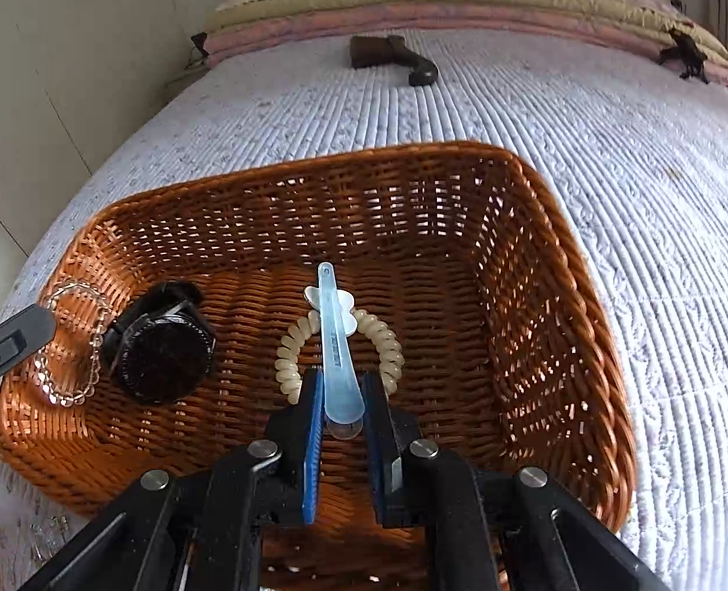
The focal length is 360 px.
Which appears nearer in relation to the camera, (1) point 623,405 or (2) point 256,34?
(1) point 623,405

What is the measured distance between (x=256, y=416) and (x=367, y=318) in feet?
0.224

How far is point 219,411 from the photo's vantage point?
0.512 feet

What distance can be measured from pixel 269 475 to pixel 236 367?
103mm

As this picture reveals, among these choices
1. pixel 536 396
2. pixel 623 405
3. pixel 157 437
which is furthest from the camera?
pixel 157 437

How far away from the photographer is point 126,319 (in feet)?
0.539

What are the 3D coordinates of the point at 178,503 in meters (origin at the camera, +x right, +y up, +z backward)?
(-0.041, -0.047, -0.062)

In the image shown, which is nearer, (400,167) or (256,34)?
(400,167)

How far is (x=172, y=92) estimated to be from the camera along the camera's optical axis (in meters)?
1.273

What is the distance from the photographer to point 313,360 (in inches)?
6.24

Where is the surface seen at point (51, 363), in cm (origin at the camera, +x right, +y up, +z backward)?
(-18.6, -4.3, -15.0)

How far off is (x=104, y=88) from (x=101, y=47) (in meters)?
0.187

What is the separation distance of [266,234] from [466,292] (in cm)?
11.9

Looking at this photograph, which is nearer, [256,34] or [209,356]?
[209,356]

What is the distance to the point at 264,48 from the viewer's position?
0.760m

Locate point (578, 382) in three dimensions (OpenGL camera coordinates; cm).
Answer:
(6.9, -2.8, -9.7)

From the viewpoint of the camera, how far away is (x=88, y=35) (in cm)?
75.9

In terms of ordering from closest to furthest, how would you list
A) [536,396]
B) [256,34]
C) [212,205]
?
[536,396]
[212,205]
[256,34]

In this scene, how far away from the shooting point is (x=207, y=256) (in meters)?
0.217

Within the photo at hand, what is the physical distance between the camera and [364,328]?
161 millimetres

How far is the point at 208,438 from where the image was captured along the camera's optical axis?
0.148 meters

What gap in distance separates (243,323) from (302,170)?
88 millimetres

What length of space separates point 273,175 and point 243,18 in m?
0.911
